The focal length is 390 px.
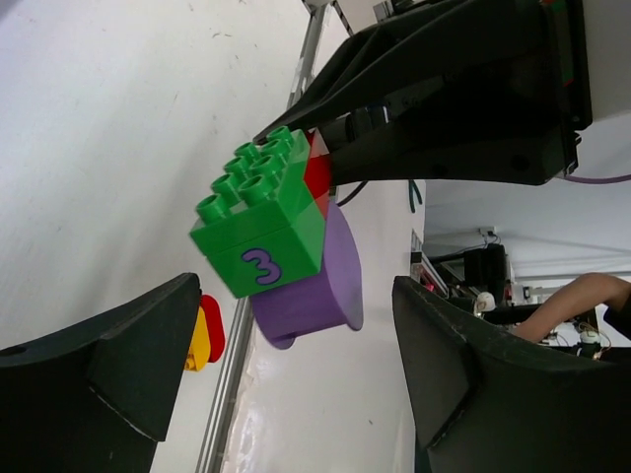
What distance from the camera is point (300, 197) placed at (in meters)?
0.132

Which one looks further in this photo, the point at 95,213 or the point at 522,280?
the point at 522,280

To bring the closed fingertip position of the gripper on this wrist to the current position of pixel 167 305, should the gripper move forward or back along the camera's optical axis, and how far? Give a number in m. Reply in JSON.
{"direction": "back", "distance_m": 0.032}

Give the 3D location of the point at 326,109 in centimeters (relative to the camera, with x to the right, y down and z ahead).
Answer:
(0.8, -5.7, 16.8)

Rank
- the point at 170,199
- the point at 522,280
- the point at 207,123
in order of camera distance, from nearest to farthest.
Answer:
the point at 170,199 → the point at 207,123 → the point at 522,280

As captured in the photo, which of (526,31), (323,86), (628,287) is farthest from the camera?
(628,287)

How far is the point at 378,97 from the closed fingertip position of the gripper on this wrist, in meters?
0.084

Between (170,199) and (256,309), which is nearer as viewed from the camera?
(256,309)

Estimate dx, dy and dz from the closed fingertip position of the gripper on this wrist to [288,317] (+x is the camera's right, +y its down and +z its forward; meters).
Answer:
(-0.002, 0.010, -0.015)

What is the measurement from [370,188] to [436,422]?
0.710 metres

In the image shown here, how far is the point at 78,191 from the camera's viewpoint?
0.297 m

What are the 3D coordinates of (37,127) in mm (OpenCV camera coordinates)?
(-195, -82, 277)

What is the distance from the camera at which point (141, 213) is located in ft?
1.118

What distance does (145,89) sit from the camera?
358 millimetres

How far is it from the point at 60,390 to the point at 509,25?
0.505ft

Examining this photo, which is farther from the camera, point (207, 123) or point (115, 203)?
point (207, 123)

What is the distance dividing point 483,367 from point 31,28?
1.188 ft

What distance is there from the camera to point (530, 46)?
0.124 meters

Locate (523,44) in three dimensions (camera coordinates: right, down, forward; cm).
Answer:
(6.9, -6.3, 12.3)

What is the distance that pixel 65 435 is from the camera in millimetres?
70

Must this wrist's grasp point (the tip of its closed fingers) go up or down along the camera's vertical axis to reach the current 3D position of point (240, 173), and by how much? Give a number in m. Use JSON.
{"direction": "up", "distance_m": 0.040}

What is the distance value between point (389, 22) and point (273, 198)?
0.372 ft

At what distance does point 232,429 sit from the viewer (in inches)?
15.65

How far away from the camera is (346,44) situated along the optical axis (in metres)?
0.197

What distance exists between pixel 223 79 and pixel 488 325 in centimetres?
43.6

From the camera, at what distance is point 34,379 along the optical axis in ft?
0.202

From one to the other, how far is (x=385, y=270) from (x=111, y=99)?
606mm
